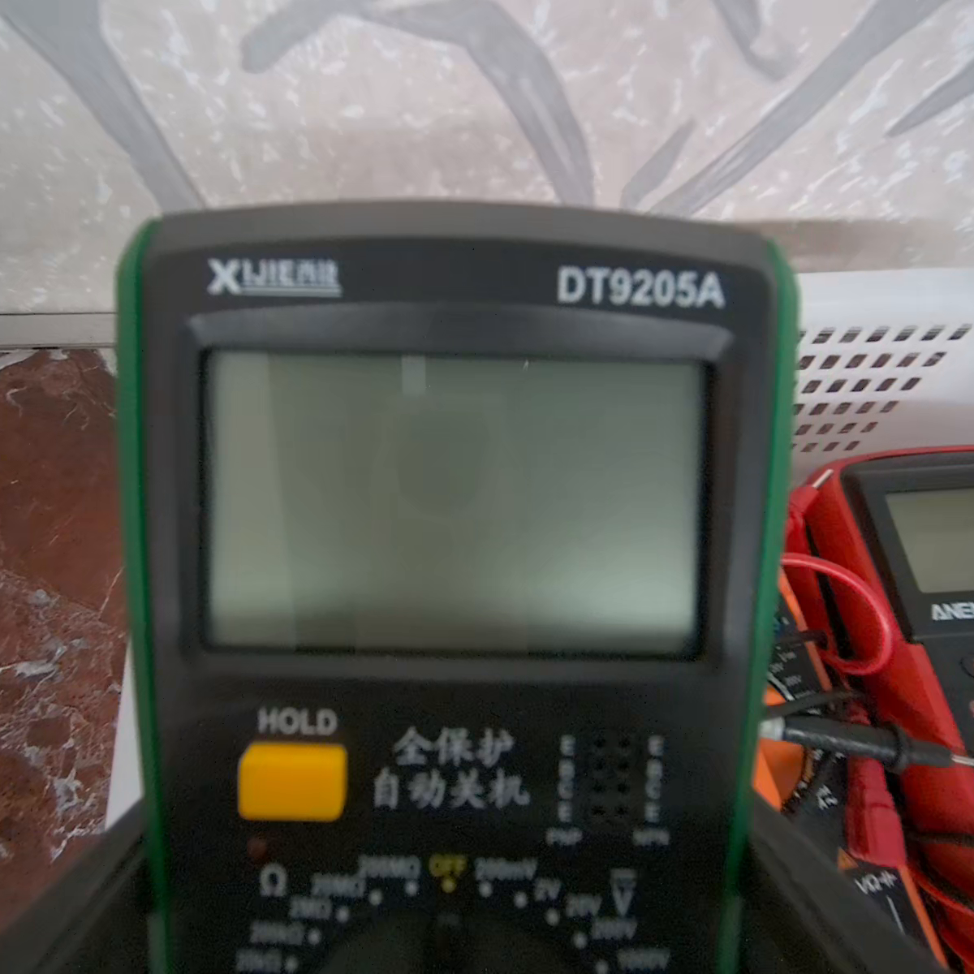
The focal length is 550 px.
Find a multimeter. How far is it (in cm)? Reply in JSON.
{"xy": [457, 411], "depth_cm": 6.7}
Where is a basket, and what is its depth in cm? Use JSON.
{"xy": [938, 356], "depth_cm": 22.0}
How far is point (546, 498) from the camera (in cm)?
6.8
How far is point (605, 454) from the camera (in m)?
0.067
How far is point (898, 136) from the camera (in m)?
0.246
